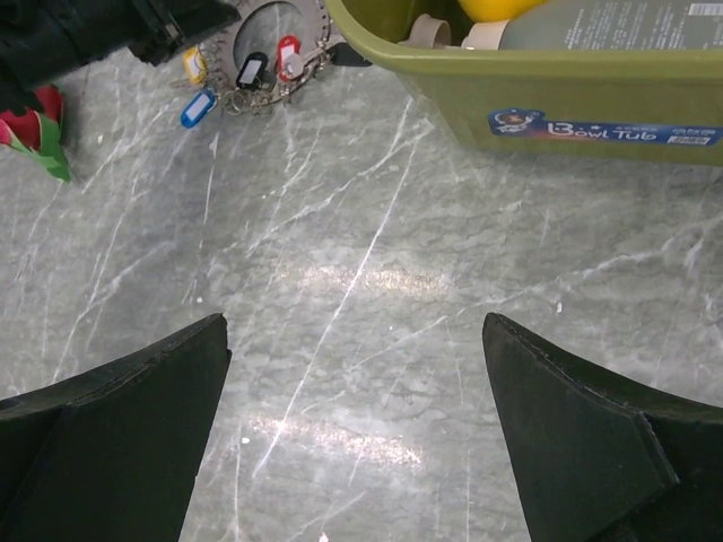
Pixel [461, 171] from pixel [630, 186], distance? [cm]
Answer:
Approximately 12.3cm.
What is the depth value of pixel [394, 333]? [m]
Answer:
I'd say 0.363m.
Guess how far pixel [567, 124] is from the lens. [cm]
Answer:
I'd estimate 25.0cm.
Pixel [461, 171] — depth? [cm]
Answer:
Roughly 36.1cm from the viewpoint.
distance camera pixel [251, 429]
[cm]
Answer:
39.9cm.
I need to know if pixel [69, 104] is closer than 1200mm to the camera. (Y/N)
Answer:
Y.
